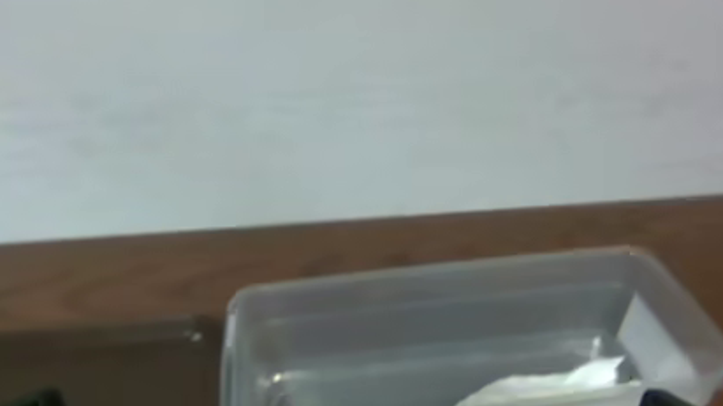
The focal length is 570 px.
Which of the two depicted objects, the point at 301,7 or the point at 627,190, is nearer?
the point at 301,7

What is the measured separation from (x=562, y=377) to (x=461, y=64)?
32.1cm

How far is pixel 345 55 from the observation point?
0.570 meters

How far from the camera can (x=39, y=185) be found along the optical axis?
23.69 inches

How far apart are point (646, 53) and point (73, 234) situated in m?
0.652

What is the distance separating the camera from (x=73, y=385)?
1.511 feet

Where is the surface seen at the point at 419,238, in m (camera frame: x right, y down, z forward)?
(0.064, 0.040, 0.637)

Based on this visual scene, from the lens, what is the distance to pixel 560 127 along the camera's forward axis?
637 millimetres

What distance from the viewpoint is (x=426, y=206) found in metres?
0.671

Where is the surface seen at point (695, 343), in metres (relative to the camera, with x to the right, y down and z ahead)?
(0.223, 0.094, 0.381)

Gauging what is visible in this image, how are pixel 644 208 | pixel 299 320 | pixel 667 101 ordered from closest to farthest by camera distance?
pixel 299 320, pixel 667 101, pixel 644 208

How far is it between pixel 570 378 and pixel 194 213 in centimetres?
42.4

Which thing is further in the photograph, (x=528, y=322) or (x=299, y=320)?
(x=528, y=322)

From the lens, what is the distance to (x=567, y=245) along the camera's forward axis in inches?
24.62

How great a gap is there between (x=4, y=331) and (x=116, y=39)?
11.63 inches

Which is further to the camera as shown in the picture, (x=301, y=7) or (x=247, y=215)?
(x=247, y=215)

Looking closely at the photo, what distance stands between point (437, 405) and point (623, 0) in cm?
42.8

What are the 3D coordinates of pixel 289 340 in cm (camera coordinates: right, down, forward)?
(-5.7, 10.8, 44.1)

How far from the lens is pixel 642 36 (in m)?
0.595

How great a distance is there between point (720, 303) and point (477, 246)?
0.233 metres

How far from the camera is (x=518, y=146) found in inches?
25.37

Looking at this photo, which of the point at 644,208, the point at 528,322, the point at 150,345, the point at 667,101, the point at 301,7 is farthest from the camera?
the point at 644,208

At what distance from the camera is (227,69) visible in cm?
56.3
